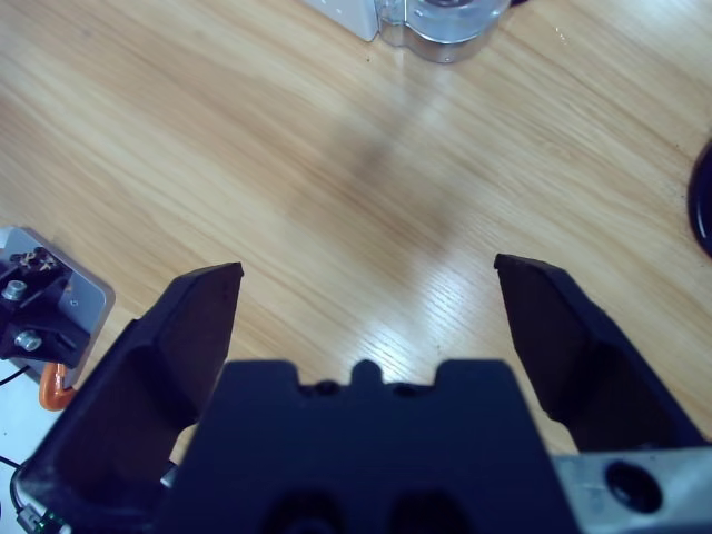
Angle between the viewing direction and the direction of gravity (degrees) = 10
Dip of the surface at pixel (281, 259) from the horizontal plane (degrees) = 0
